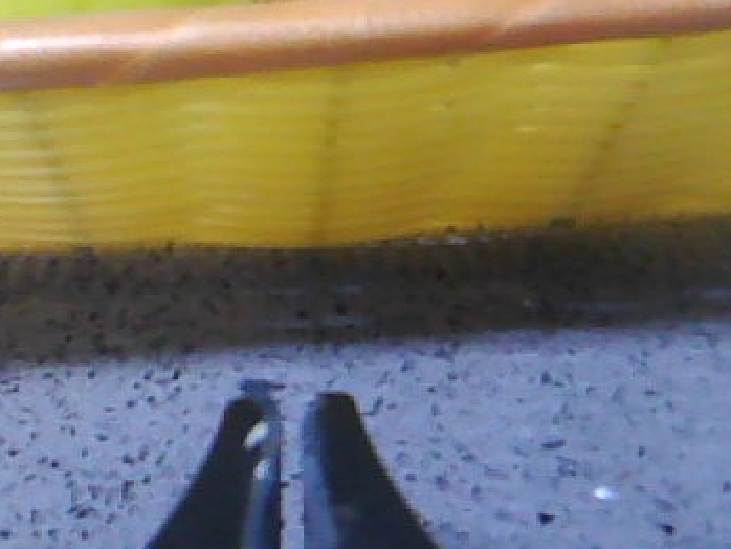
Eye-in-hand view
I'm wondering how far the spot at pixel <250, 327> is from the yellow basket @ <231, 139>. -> ~48mm
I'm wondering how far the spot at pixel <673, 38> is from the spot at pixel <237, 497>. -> ~85mm
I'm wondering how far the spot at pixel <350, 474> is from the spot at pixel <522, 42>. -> ~65mm
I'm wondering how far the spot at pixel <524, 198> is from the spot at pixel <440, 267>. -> ~27mm
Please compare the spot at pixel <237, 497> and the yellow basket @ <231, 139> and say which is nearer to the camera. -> the spot at pixel <237, 497>
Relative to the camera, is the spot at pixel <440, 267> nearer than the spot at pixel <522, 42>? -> no
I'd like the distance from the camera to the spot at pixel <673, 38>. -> ~137mm
